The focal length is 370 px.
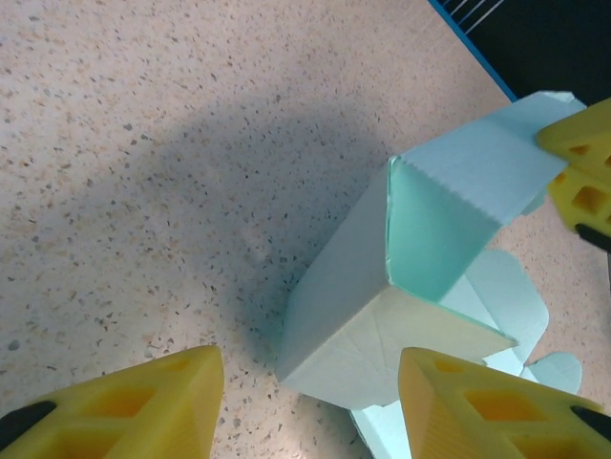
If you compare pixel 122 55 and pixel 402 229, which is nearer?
pixel 402 229

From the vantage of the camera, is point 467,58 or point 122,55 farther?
point 467,58

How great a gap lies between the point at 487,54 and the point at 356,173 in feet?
1.499

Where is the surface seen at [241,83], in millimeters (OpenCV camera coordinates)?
(-43, -96, 246)

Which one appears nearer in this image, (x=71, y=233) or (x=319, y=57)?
(x=71, y=233)

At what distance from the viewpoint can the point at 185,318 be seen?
0.166 metres

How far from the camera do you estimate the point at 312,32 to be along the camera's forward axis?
0.320 m

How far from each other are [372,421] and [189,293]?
0.117 m

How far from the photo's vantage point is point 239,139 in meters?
0.225

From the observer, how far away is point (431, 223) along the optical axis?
0.384ft

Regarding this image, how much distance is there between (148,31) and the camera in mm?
221

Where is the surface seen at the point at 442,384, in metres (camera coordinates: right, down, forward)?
(0.026, 0.029, 0.069)

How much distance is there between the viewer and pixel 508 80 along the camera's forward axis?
0.585 meters

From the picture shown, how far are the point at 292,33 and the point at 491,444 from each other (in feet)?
1.037

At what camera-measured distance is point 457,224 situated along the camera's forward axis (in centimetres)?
11.3

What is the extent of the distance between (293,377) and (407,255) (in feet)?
0.249

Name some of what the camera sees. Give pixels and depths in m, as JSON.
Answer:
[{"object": "paper box", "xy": [382, 316], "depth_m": 0.115}]

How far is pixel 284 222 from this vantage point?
0.719 feet
